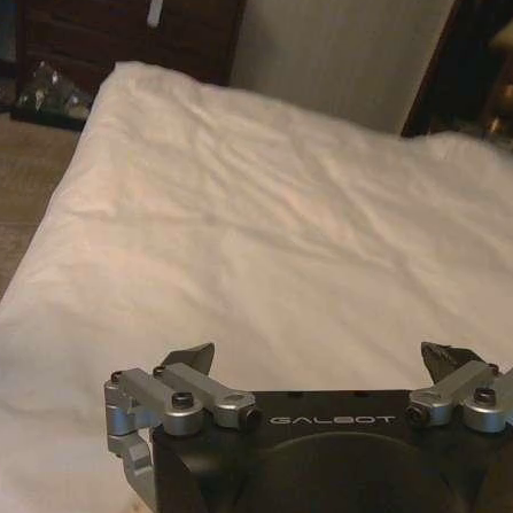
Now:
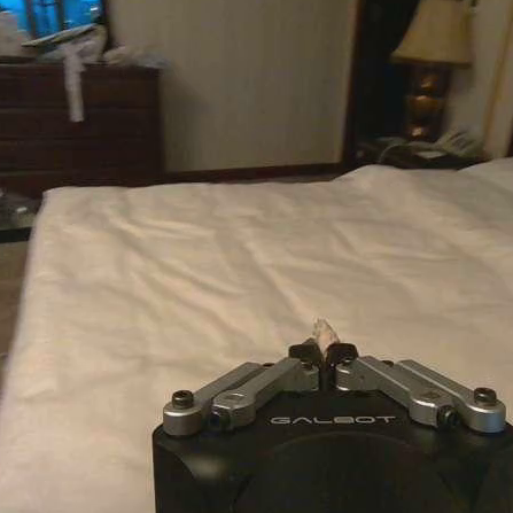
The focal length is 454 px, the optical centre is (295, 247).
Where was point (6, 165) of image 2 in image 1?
[71, 51]
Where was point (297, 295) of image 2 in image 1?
[375, 213]
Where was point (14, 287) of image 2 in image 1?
[52, 168]
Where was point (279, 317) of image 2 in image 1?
[357, 224]
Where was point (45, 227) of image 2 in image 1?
[111, 87]
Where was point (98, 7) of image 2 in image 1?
out of view
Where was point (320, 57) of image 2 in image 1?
[408, 32]
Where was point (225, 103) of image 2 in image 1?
[300, 53]
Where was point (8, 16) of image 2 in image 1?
out of view
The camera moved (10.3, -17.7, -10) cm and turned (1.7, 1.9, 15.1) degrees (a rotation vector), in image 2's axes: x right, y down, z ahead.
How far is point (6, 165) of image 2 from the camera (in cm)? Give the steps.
Match in image 1: (71, 51)
Lens distortion: small
With the camera's turn undone = (71, 51) rotated by (-1.7, -1.9, -15.1) degrees = (12, 130)
Disparity in y = 130 - 165 = -35 px
Pixels from centre = 130 - 247 = -117 px
Depth = (focal length × move down - pixels from centre × move ahead) / disparity = (454 × (-17.7) - (-117) × (-10)) / (-35) = (-8035.8 - 1170) / (-35) = -9205.8 / (-35) = 263.0 cm
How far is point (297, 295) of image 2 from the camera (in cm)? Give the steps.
Match in image 1: (375, 213)
Lens distortion: small
With the camera's turn undone = (375, 213) rotated by (-1.7, -1.9, -15.1) degrees = (350, 209)
Disparity in y = 209 - 295 = -86 px
Pixels from centre = 209 - 247 = -38 px
Depth = (focal length × move down - pixels from centre × move ahead) / disparity = (454 × (-17.7) - (-38) × (-10)) / (-86) = (-8035.8 - 380) / (-86) = -8415.8 / (-86) = 97.9 cm
